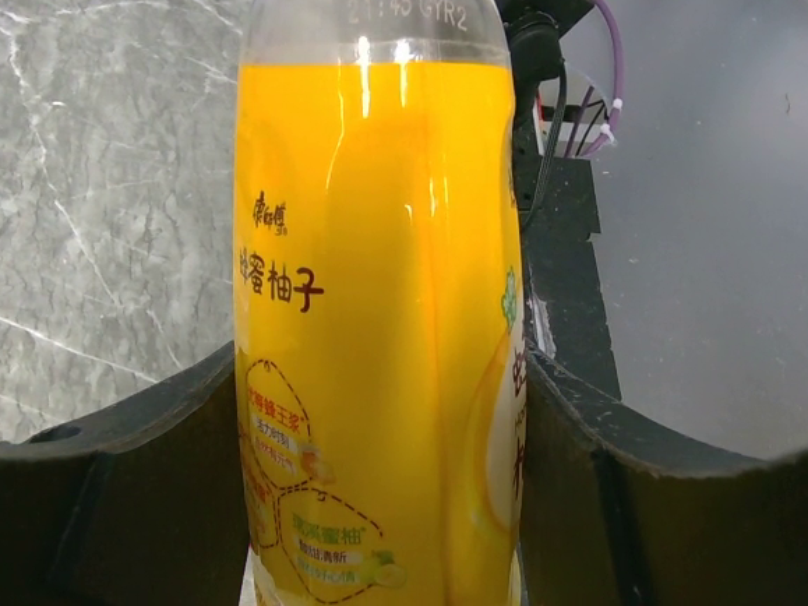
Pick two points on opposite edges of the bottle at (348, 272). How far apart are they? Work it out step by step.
Physical span ≈ 4.7 cm
Endpoints: (235, 272), (521, 272)
Span in the image = 521 − 235 = 286 px
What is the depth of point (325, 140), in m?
0.07
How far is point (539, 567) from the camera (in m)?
0.03
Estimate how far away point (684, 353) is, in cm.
38.6
